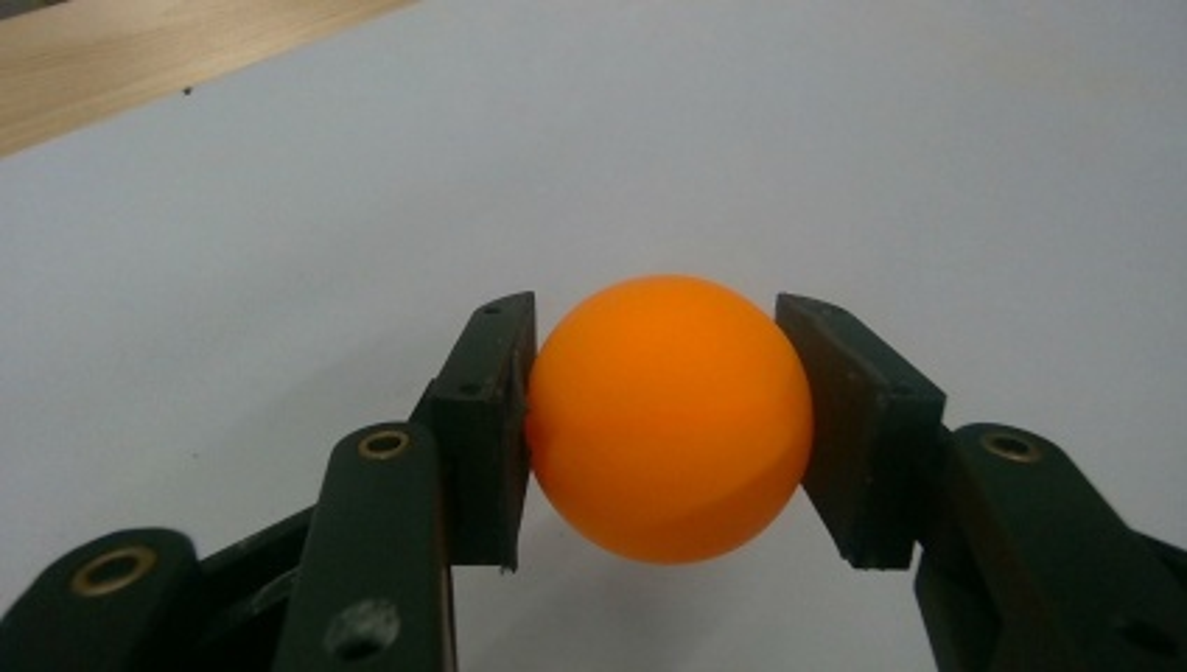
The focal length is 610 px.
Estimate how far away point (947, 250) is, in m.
0.189
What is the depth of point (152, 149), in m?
0.180
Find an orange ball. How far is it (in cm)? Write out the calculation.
Pixel: (670, 424)
Endpoints: (527, 418), (810, 418)
Size in pixels = 810 − 527 = 283 px
True size ≈ 4.0 cm
Distance from the camera = focal length × true size ÷ size in pixels = 610 × 4.0 ÷ 283 = 8.6 cm
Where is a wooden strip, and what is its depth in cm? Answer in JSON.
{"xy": [96, 54], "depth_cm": 22.7}
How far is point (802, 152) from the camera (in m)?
0.205
